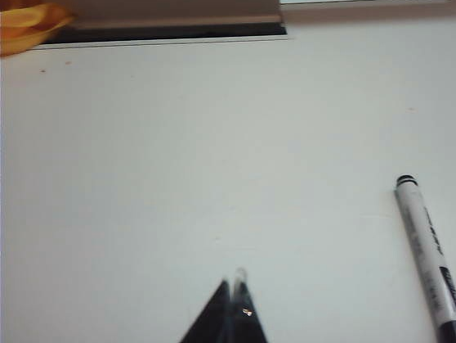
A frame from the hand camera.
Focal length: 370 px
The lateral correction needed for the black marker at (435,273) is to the right.
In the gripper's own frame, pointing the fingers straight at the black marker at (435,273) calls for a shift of 10.3 cm to the right and 8.7 cm down.
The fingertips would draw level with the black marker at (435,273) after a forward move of 8.8 cm.
